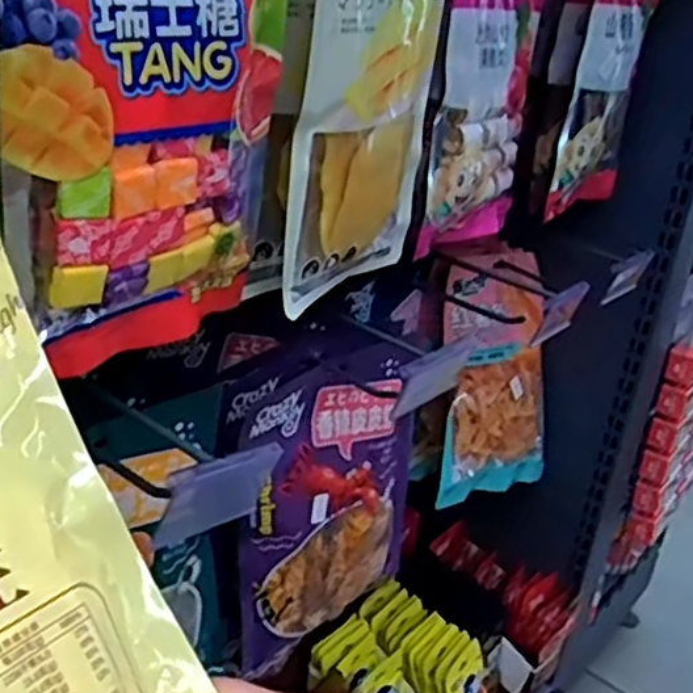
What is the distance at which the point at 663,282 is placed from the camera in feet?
2.94

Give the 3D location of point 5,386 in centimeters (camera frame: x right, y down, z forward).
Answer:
(-11.1, 1.3, 26.9)

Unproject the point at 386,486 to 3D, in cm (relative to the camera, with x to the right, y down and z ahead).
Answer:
(3.4, 12.0, 72.3)

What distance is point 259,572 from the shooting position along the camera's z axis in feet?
2.15

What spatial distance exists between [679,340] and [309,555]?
0.54 meters

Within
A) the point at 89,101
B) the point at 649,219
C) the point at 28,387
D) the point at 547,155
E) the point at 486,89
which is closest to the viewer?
the point at 28,387

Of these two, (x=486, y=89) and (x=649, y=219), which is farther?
(x=649, y=219)

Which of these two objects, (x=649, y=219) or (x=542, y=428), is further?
(x=542, y=428)

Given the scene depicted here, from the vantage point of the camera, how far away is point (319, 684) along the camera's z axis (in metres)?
0.92

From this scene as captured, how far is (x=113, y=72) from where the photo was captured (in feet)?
1.10

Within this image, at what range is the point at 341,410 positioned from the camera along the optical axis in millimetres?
664

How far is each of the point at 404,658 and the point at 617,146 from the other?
0.59 m

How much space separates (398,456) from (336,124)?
1.160ft

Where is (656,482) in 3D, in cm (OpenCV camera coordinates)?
(37.5, 16.4, 102.9)

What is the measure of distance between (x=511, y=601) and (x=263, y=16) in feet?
2.74

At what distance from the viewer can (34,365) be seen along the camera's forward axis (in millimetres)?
276

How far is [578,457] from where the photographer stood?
0.99 meters

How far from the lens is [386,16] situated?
465 mm

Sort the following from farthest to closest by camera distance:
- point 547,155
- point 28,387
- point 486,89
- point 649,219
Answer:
point 649,219
point 547,155
point 486,89
point 28,387

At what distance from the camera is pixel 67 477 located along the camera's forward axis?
27.3 cm

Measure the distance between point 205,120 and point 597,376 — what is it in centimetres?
66.4

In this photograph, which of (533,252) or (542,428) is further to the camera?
(542,428)

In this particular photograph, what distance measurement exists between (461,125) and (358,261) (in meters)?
0.14
